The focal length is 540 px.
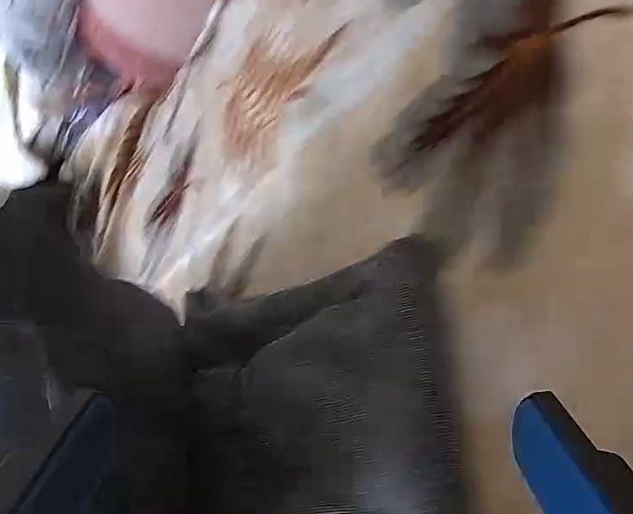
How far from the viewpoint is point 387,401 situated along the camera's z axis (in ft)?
0.594

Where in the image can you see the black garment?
(55, 283)

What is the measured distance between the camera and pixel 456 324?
189mm

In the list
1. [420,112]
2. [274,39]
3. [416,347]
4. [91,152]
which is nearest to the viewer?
[416,347]

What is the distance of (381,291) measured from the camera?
0.206 m

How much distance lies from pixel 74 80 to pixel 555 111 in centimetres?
77.2

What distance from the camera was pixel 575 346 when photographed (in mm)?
146

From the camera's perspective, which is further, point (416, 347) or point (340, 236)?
point (340, 236)

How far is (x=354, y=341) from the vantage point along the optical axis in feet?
0.659

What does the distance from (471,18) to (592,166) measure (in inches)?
4.12

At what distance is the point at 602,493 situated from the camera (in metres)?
0.072

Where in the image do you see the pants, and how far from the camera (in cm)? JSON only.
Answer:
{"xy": [323, 465], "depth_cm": 18.8}

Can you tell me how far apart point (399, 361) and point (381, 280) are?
1.44 inches

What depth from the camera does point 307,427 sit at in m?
0.199

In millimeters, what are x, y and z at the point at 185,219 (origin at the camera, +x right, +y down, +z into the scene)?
(-115, -32, 459)

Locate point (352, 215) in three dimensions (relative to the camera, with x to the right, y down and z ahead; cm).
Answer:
(1.8, -2.0, 26.2)

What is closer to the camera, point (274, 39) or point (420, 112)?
point (420, 112)

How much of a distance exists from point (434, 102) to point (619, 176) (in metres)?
0.104

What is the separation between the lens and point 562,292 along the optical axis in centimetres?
15.5
